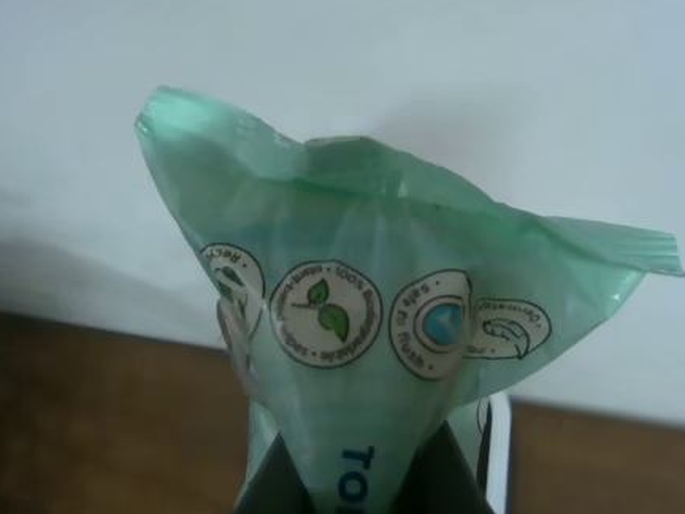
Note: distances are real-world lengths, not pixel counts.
line length the spot at 84,246 to the spot at 70,383:
17 cm
the spot at 612,84 depth (from camera):
15 cm
true distance the spot at 91,387 to the spot at 376,451:
46 cm
the spot at 49,359 camera depth:
51 cm
